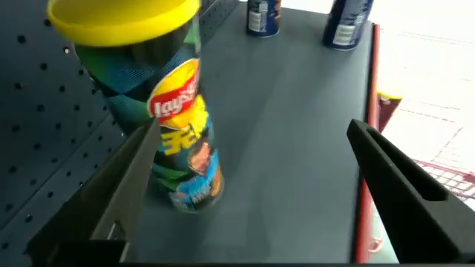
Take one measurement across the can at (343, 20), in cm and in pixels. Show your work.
Real span ≈ 6.0 cm
Opposite edges: (329, 16), (363, 27)
Apparent span = √((363 − 329)² + (27 − 16)²) = 36 px
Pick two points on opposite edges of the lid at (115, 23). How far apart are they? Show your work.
Real span ≈ 5.7 cm
Opposite edges: (52, 23), (184, 23)
Apparent span = 184 − 52 = 132 px
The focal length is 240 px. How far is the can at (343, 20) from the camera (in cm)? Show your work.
Distance from the camera = focal length × real span / apparent span = 240 × 6.0 / 36 = 40.0 cm
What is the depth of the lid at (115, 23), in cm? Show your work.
Distance from the camera = focal length × real span / apparent span = 240 × 5.7 / 132 = 10.4 cm
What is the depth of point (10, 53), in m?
0.18
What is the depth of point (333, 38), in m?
0.42
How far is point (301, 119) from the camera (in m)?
0.32
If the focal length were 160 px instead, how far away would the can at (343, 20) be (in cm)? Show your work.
Distance from the camera = focal length × real span / apparent span = 160 × 6.0 / 36 = 26.7 cm
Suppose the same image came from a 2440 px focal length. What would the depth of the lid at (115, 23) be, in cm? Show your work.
Distance from the camera = focal length × real span / apparent span = 2440 × 5.7 / 132 = 105.4 cm
